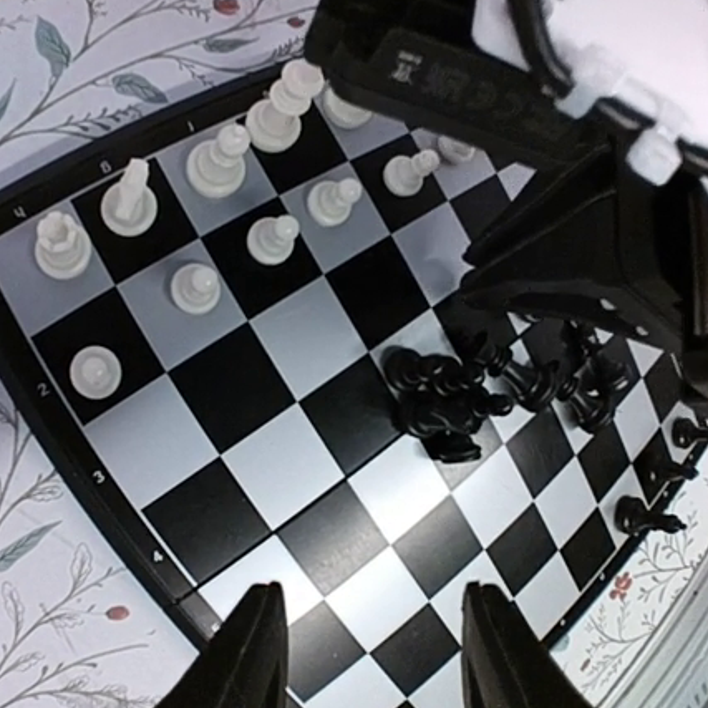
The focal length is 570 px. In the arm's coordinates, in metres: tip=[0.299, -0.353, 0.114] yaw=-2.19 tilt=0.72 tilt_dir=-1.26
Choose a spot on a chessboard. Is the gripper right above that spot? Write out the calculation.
Chessboard: at (242, 458)
Spot straight below the gripper: (245, 510)
Error right in the image ≈ -0.001 m
Error up in the image ≈ 0.017 m
Image right, in the arm's axes = (cos(yaw), sin(yaw)) = (cos(-2.19), sin(-2.19)) = (-0.580, -0.814)
Image up, in the arm's axes = (-sin(yaw), cos(yaw)) = (0.814, -0.580)
Move = error right × image right + error up × image up = -0.001 × (-0.580, -0.814) + 0.017 × (0.814, -0.580) = (0.014, -0.009) m
Target = tip + move = (0.299, -0.353) + (0.014, -0.009) = (0.313, -0.362) m
Distance to move = √(0.014² + (-0.009)²) = 0.017 m
Lined up (within 0.02 m)? 0.017 < 0.02, so yes
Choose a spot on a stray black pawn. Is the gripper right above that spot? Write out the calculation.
Stray black pawn: at (634, 519)
Spot straight below the gripper: (245, 510)
Error right in the image ≈ 0.187 m
Error up in the image ≈ -0.029 m
Image right, in the arm's axes = (cos(yaw), sin(yaw)) = (cos(-2.19), sin(-2.19)) = (-0.580, -0.814)
Image up, in the arm's axes = (-sin(yaw), cos(yaw)) = (0.814, -0.580)
Move = error right × image right + error up × image up = 0.187 × (-0.580, -0.814) + (-0.029) × (0.814, -0.580) = (-0.132, -0.135) m
Target = tip + move = (0.299, -0.353) + (-0.132, -0.135) = (0.167, -0.488) m
Distance to move = √((-0.132)² + (-0.135)²) = 0.189 m
Lined up (within 0.02 m)? 0.189 ≥ 0.02, so no
